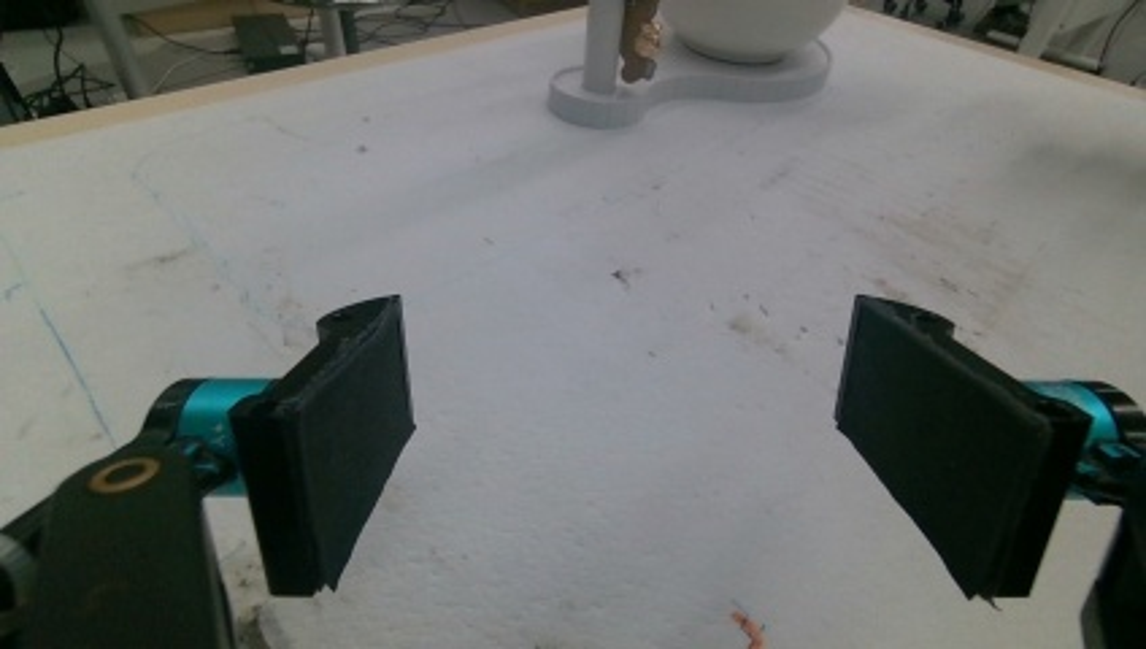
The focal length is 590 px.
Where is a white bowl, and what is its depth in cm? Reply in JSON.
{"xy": [739, 31], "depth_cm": 36.5}
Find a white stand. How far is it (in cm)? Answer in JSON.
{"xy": [595, 101], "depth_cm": 33.0}
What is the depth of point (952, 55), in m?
0.509
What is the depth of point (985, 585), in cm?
7.3
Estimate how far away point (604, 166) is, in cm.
30.5
